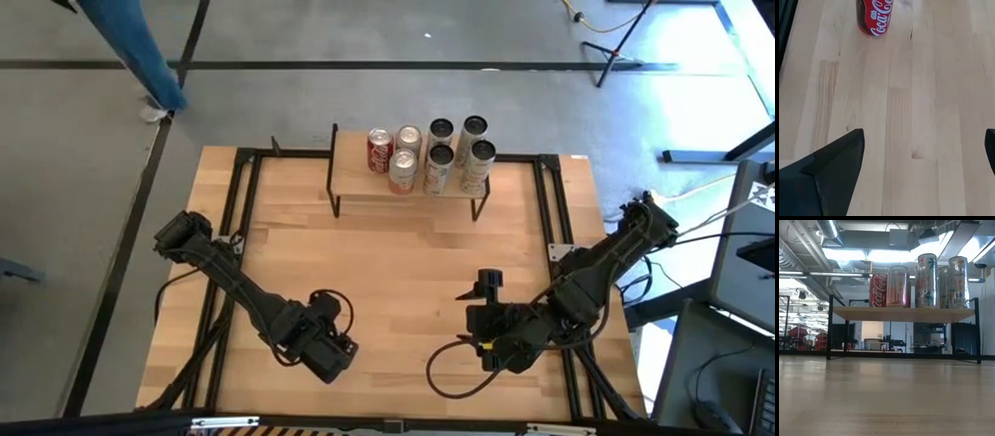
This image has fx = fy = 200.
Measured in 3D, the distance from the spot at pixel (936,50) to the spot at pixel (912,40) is 5 cm.
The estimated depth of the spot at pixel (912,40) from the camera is 41 cm.
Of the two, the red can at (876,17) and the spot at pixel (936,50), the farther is the spot at pixel (936,50).
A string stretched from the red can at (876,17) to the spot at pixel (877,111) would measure 17 cm.
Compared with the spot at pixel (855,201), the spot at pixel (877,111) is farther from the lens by 5 cm.
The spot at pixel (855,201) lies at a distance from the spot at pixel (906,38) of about 32 cm.
